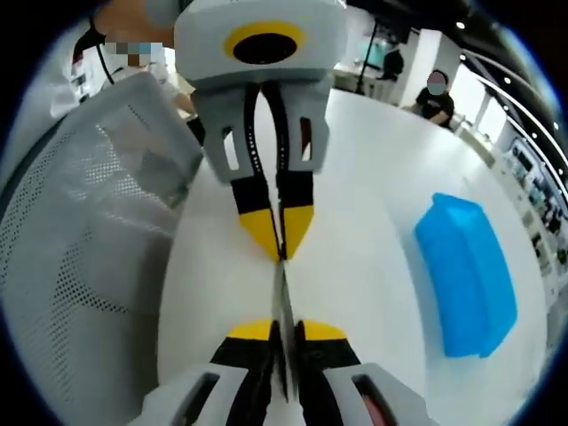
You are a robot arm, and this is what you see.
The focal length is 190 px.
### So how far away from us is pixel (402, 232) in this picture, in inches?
around 6.9in

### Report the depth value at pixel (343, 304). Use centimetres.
around 13.1cm

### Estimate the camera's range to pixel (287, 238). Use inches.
around 5.1in

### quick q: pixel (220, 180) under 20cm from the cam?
yep

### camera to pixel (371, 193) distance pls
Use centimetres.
around 20.6cm

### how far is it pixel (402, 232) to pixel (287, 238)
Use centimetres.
around 13.4cm

